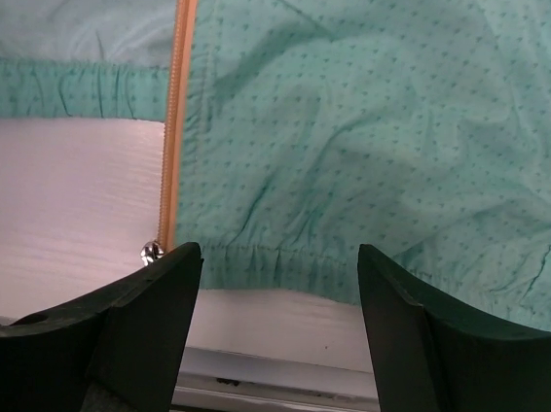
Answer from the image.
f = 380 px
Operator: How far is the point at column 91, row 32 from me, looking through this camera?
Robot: About 15.5 cm
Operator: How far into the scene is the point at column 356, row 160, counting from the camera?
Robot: About 15.9 cm
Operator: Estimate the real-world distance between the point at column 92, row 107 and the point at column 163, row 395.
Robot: About 11.5 cm
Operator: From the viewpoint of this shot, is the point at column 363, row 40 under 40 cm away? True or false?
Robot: True
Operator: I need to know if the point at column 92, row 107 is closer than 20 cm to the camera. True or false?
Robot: True
